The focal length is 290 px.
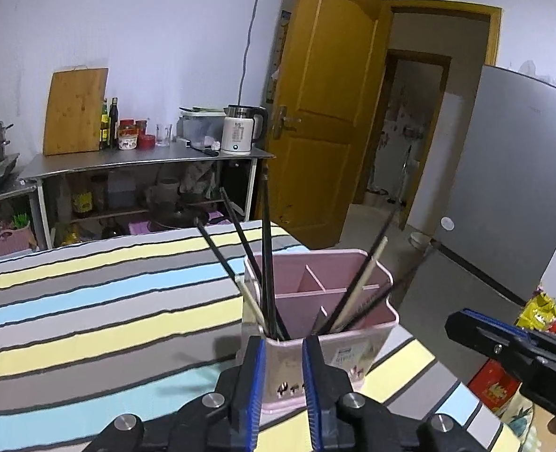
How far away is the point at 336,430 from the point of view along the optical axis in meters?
0.062

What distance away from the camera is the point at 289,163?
1646mm

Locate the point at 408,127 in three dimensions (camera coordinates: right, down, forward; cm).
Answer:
(178.0, -142.5, 357.9)

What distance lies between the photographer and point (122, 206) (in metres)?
1.382

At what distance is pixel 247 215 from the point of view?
4.983 ft

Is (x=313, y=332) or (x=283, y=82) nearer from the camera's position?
(x=313, y=332)

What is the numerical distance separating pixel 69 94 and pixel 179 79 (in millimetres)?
609

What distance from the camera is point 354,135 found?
187.4cm

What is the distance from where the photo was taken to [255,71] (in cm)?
164.6

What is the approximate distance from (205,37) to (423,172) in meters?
2.390

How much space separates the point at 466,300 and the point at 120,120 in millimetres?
1819

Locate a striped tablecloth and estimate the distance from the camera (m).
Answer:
[53, 299], 0.339 m

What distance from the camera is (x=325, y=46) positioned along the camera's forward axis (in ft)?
4.657

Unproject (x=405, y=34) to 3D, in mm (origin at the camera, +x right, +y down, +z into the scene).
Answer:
(1381, -2225, 2508)

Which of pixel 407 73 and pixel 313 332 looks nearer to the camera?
pixel 313 332

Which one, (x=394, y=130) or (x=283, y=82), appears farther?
(x=394, y=130)

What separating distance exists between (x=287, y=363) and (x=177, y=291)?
247 millimetres

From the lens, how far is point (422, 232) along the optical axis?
281.1 cm
